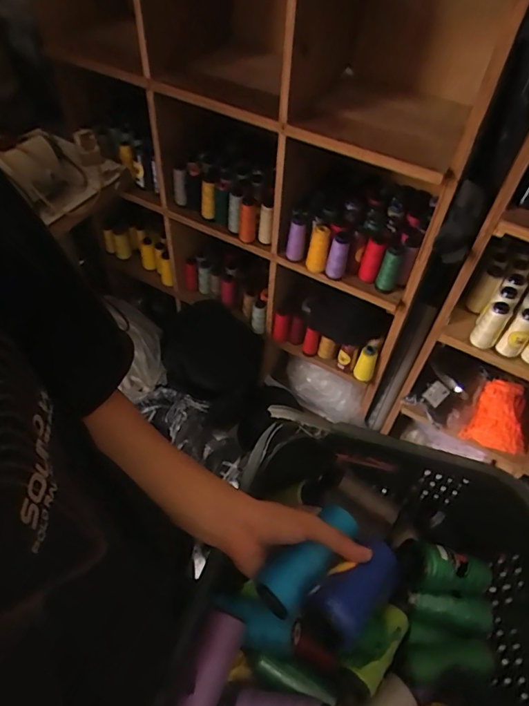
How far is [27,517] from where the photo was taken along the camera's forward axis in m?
0.243

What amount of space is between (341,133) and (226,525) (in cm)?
73.0

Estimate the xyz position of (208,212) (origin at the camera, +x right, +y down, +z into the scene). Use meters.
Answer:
(-0.142, -0.354, 1.168)

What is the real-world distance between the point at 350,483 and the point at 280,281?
2.103ft

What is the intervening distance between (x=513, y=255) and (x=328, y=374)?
0.590 meters

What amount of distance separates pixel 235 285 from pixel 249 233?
252 mm

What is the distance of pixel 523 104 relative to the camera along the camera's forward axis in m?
0.695

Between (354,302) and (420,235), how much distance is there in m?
0.210

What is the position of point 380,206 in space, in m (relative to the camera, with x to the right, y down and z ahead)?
(0.280, -0.352, 1.115)

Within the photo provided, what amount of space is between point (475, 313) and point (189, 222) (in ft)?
2.439

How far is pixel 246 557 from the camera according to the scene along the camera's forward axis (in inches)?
16.77

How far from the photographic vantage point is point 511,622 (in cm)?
58.3

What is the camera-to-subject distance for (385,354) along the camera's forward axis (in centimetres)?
122.8

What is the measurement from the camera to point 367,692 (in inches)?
20.97

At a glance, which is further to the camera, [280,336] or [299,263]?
[280,336]

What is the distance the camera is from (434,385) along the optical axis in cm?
123.3

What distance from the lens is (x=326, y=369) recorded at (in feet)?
4.508

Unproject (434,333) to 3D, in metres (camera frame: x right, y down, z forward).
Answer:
(0.388, -0.045, 1.057)

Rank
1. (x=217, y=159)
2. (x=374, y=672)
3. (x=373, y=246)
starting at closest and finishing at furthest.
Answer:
(x=374, y=672) → (x=373, y=246) → (x=217, y=159)

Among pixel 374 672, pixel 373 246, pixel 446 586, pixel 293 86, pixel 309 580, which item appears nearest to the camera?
pixel 309 580

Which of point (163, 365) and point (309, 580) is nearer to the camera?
point (309, 580)

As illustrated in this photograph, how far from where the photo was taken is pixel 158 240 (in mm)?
1456

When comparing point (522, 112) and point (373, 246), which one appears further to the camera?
point (373, 246)
